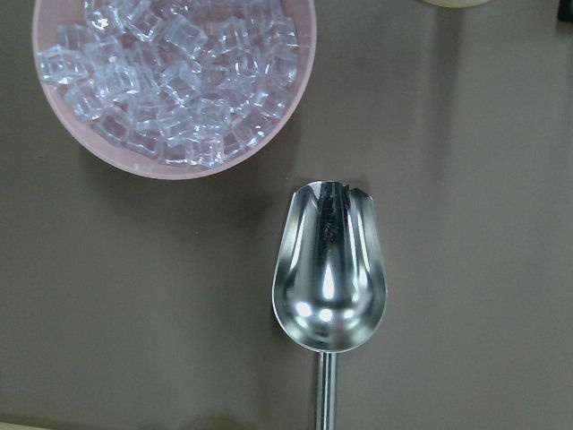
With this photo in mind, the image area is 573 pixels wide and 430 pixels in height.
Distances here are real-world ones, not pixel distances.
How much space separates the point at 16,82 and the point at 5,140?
0.06m

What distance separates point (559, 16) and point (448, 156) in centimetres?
15.3

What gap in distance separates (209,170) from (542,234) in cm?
30.4

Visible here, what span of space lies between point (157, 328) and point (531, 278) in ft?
1.16

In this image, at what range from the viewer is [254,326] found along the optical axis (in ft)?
1.30

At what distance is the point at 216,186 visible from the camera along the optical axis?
38.7 centimetres

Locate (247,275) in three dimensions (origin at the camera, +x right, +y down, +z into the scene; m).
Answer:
(-0.038, 0.059, 0.392)

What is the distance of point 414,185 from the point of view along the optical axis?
37.9cm

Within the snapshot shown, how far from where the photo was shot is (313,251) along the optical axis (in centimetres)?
35.9

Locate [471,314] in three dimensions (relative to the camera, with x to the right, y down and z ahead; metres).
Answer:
(0.171, 0.094, 0.386)

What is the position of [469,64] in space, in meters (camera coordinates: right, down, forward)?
(0.163, -0.134, 0.369)

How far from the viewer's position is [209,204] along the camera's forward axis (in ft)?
1.28

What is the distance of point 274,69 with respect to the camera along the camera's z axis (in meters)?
0.32

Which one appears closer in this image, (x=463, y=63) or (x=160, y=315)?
(x=463, y=63)

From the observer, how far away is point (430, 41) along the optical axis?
0.37 metres

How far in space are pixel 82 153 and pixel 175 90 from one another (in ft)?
0.43

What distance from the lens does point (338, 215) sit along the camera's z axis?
36.5 centimetres

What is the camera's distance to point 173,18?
327 millimetres

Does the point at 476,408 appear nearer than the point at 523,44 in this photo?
No

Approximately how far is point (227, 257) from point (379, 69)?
0.727ft
